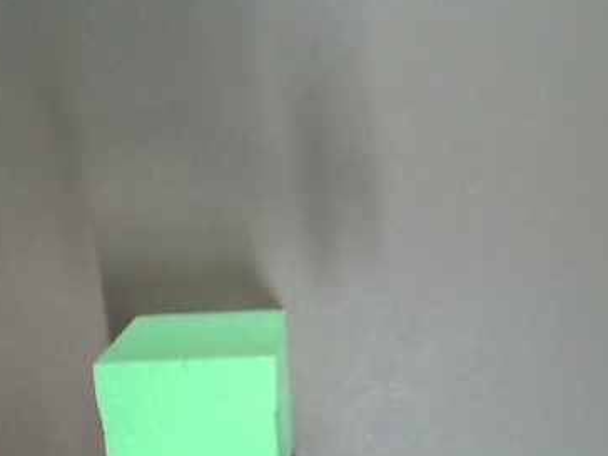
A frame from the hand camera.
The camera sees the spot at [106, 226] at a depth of 10.1 in.
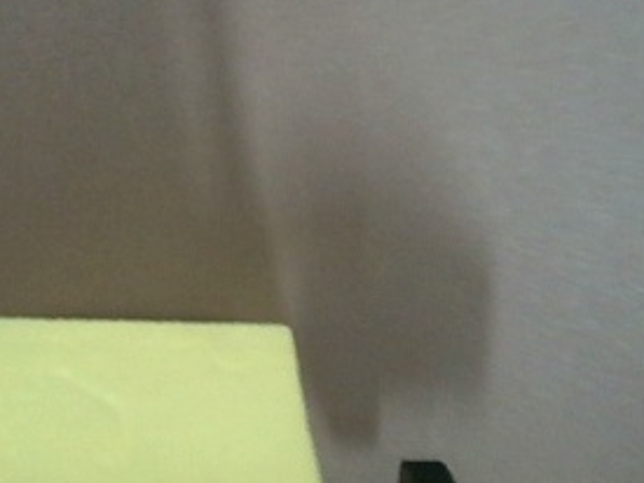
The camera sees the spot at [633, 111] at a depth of 6.2 in.
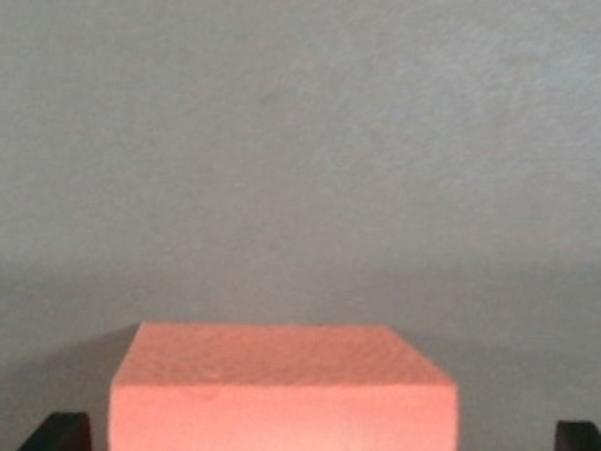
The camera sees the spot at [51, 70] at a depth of 7.2 in.
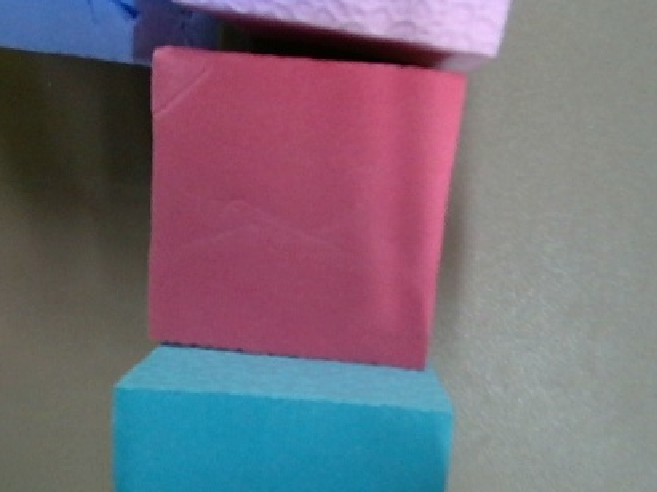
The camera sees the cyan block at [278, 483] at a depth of 4.1 in.
